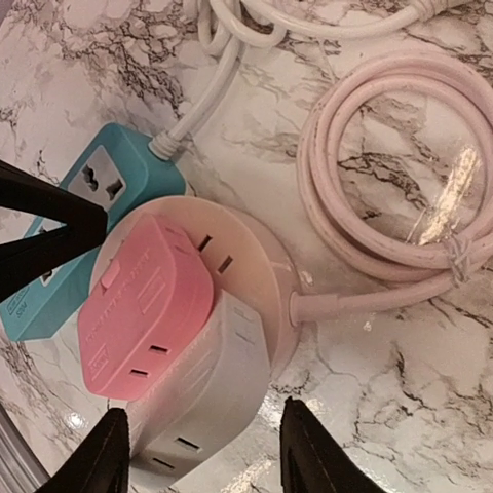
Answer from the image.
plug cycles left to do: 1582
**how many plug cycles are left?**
1582 plug cycles

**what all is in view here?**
A round pale pink power socket with a pink and a white plug adapter, a teal power strip, pink and white cables, a marbled surface and dark gripper parts.

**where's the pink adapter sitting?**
on the round pale pink socket, next to the white adapter

**How far must the end effector move forward until its tips are level with the round socket located at (x=272, y=278) (centimeters)? Digits only.**
4.7

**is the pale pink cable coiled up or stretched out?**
It's mostly coiled up and tied in a loop.

**Give me the side offset to the round socket located at (x=272, y=278), measured from the fingertips. (in centimeters) Digits only. Use signs: + is left.**
-2.7

